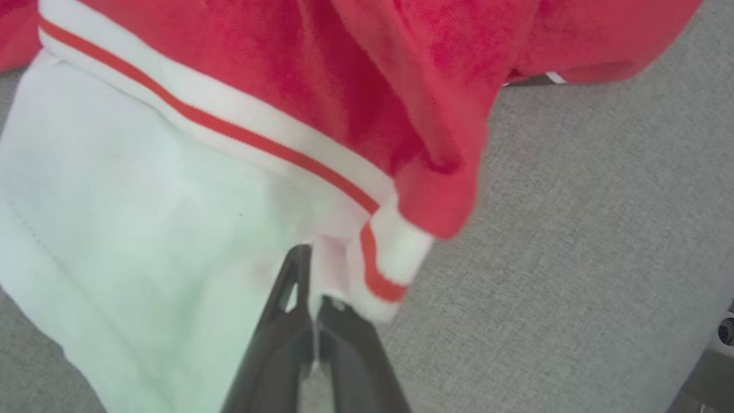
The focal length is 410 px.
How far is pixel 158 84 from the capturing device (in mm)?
105

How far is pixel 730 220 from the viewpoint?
0.182 meters

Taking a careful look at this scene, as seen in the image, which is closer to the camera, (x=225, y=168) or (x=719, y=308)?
(x=225, y=168)

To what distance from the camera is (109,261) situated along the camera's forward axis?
113 millimetres

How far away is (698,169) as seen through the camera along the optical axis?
0.174m

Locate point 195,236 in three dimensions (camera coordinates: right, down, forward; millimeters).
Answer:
(-49, 9, 114)

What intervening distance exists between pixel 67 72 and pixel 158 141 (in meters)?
0.033

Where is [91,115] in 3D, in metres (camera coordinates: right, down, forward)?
(-0.079, -0.026, 0.108)

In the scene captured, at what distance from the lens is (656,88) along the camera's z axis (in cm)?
16.4

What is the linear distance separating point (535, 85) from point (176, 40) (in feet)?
0.397

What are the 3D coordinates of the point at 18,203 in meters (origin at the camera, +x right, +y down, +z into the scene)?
(-0.102, -0.001, 0.109)

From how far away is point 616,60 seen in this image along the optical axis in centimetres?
14.1

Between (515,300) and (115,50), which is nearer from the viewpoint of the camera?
(115,50)

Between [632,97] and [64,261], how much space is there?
0.668 ft

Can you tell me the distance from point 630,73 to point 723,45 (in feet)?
0.182

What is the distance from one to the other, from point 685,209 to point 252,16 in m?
0.180

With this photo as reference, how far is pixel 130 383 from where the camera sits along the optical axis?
0.121 m

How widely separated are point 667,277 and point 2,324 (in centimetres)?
24.9

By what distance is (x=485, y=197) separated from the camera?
15.1 cm

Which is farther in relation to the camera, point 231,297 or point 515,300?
point 515,300

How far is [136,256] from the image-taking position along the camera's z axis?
0.114m
